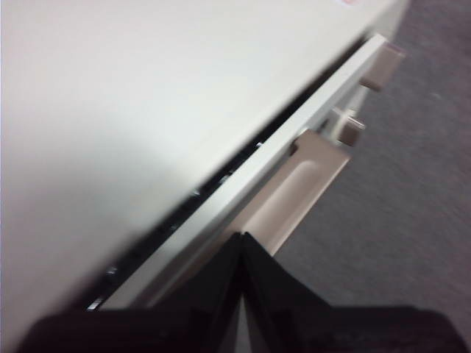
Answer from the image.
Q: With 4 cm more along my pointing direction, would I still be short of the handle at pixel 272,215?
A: No.
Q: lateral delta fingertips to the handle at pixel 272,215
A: Close to 1.2 cm to the right.
